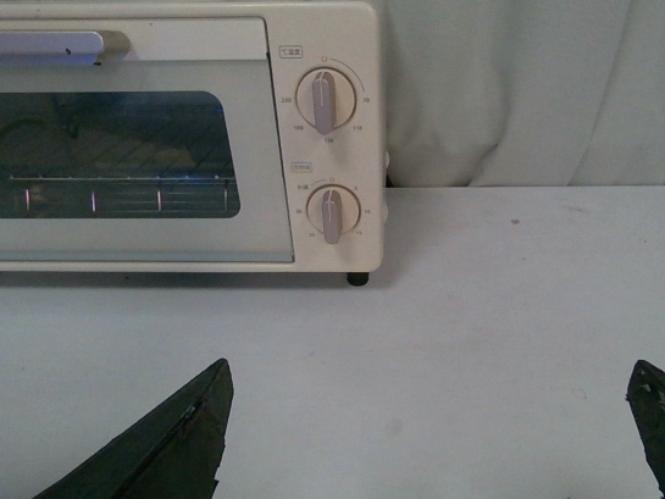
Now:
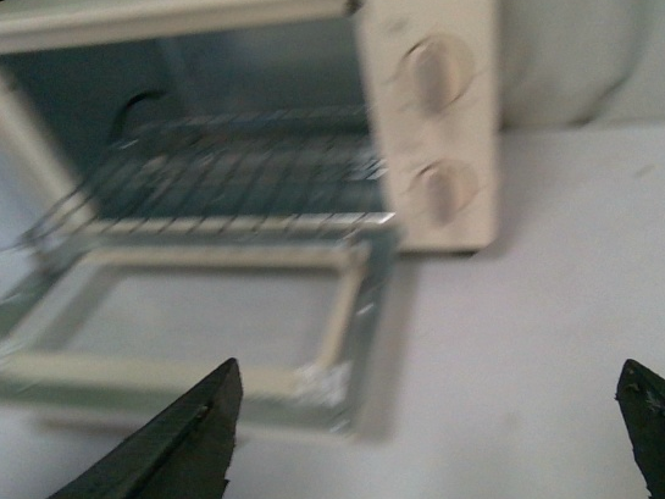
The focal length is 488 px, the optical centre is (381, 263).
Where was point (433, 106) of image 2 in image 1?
[325, 127]
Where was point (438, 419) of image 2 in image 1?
[320, 427]
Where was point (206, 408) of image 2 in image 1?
on the gripper
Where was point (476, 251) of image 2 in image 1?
[364, 279]
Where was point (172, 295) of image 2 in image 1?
[34, 317]
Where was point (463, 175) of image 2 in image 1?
[351, 196]
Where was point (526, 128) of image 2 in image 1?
[414, 184]
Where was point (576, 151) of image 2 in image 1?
[457, 205]
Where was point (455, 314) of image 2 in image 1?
[342, 334]
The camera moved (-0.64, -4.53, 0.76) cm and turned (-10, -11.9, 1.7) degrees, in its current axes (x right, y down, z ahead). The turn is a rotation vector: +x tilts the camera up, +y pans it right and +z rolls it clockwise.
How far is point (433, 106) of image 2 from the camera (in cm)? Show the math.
Same point in image 1: (325, 127)
Lens distortion: small
Without the rotation = (325, 127) rotated by (10, 11.9, -1.7) degrees = (421, 30)
Parallax in y = 30 - 106 = -76 px
Pixels from centre = 30 - 263 = -233 px
Depth = (focal length * move down - pixels from centre * move ahead) / parallax = (488 * (-4.53) - (-233) * 0.76) / (-76) = (-2210.64 - (-177.08)) / (-76) = -2033.56 / (-76) = 26.8 cm
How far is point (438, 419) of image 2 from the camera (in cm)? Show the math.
Same point in image 1: (320, 427)
Lens distortion: small
Without the rotation = (320, 427) rotated by (10, 11.9, -1.7) degrees = (426, 336)
Parallax in y = 336 - 419 = -83 px
Pixels from centre = 336 - 263 = 73 px
Depth = (focal length * move down - pixels from centre * move ahead) / parallax = (488 * (-4.53) - 73 * 0.76) / (-83) = (-2210.64 - 55.48) / (-83) = -2266.12 / (-83) = 27.3 cm
